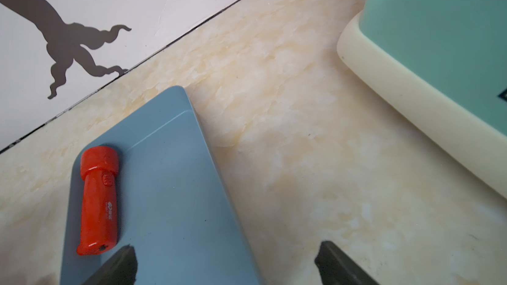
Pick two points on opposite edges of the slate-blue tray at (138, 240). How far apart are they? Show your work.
True size ≈ 19.8 cm
Opposite edges: (61, 271), (230, 204)
Size in pixels = √((230 - 61)² + (271 - 204)²) = 182 px
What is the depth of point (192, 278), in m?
0.193
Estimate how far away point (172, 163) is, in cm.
26.7
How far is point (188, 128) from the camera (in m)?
0.285
